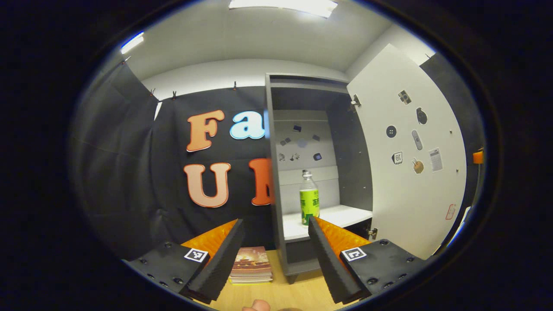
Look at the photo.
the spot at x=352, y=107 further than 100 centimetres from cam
Nope.
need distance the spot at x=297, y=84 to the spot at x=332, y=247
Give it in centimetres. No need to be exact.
About 57 centimetres apart.
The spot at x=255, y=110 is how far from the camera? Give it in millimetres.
The camera is 931 millimetres from the spot at x=255, y=110.
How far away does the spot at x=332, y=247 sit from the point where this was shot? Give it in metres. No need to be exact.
Depth: 0.08 metres.
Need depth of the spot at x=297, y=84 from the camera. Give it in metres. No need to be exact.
Somewhere near 0.48 metres.
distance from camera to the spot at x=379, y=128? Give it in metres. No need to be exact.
About 0.35 metres from the camera.
